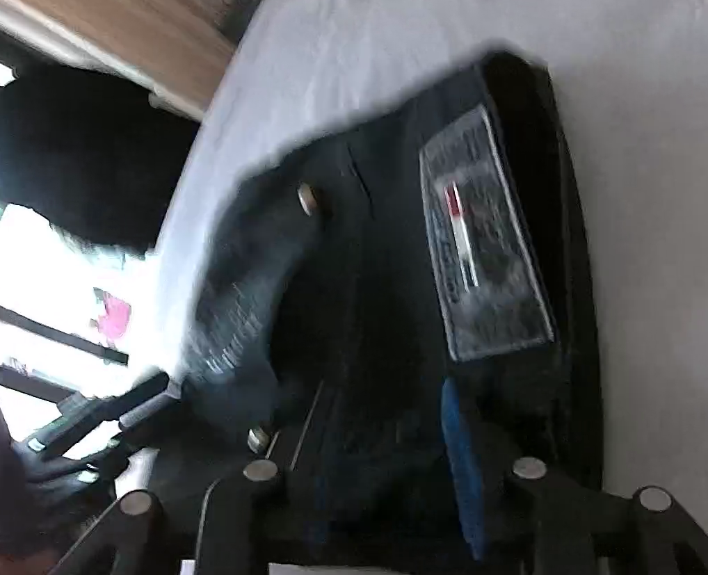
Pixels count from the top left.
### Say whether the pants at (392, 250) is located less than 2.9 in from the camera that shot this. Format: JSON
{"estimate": false}

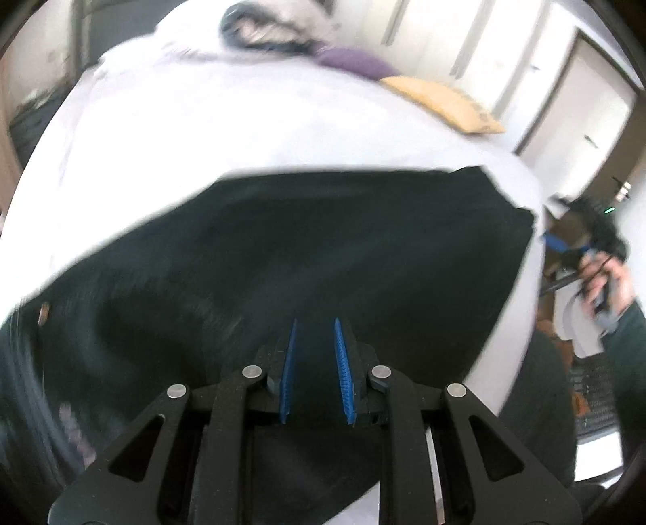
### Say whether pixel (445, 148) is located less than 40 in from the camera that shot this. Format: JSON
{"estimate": true}

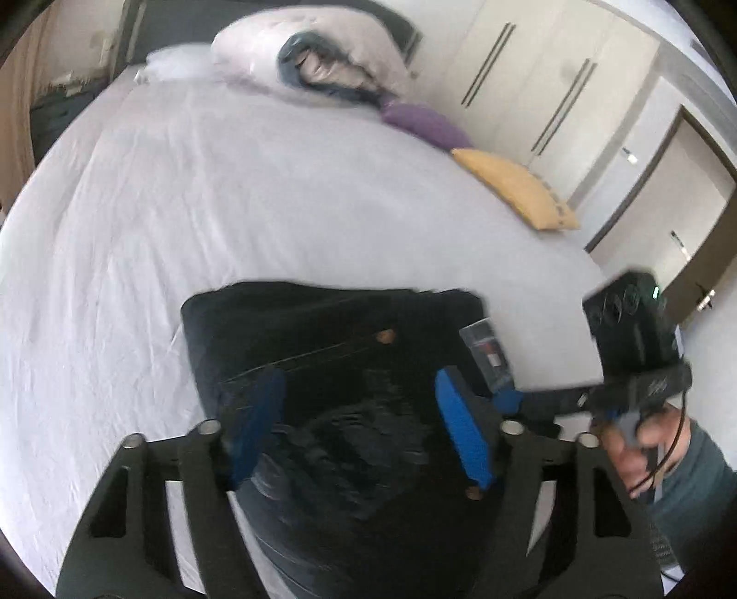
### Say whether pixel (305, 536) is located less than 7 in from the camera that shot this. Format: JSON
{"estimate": true}

